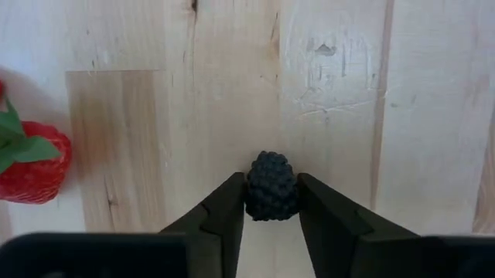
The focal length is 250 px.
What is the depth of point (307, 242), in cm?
9.1
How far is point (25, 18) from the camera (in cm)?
10.2
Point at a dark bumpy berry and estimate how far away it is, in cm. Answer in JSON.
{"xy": [271, 185], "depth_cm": 9.4}
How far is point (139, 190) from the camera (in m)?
0.114
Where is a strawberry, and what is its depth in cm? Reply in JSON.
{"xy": [32, 157], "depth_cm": 8.6}
